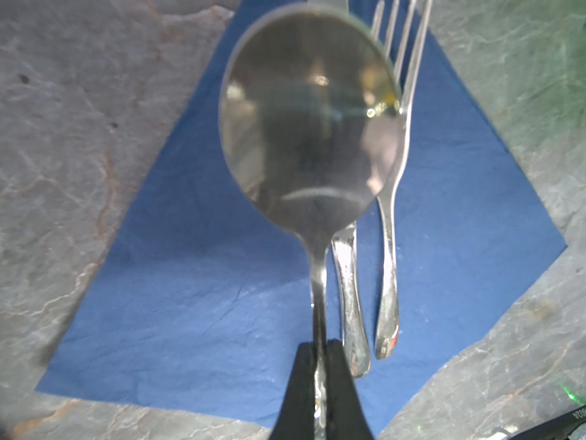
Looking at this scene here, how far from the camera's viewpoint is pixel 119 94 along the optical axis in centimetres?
8.1

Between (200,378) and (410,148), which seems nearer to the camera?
(410,148)

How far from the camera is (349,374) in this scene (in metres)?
0.075

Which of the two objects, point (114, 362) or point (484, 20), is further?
point (114, 362)

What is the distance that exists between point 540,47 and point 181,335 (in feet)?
0.628

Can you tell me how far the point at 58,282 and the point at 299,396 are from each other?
102 mm

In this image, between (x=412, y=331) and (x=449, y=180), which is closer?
(x=449, y=180)

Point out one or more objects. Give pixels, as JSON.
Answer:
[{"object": "spoon", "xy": [308, 114]}]

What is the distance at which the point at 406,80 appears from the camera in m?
0.087

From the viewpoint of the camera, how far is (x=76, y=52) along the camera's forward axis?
75 millimetres

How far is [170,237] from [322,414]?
0.266 ft

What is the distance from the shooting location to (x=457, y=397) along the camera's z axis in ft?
0.635

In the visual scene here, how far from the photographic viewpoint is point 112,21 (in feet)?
0.240

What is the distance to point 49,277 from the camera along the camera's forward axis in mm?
103

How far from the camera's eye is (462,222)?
11.6 cm

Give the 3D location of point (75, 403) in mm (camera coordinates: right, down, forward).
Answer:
(-106, 84, 133)

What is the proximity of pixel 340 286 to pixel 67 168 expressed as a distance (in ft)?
0.371

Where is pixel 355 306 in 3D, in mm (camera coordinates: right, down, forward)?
(33, 42, 127)
